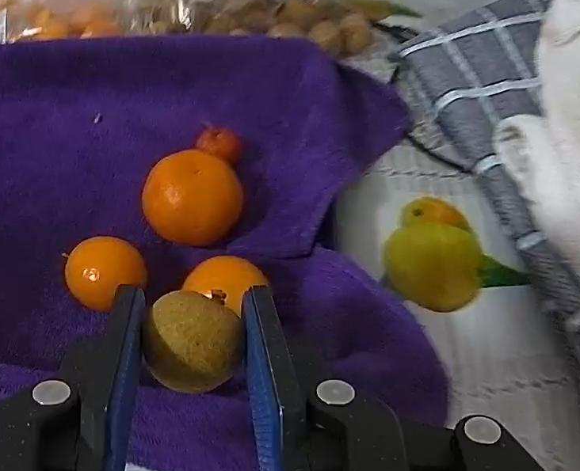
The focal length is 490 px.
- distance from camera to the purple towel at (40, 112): 26 centimetres.
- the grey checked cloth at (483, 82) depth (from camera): 24 centimetres.
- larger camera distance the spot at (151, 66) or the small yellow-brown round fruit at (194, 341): The spot at (151, 66).
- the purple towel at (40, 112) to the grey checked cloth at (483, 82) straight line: 26 centimetres.
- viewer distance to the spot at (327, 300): 17 centimetres.
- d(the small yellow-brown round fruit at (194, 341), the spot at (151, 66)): 20 centimetres.
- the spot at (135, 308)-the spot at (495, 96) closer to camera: The spot at (135, 308).
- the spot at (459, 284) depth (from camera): 22 centimetres.
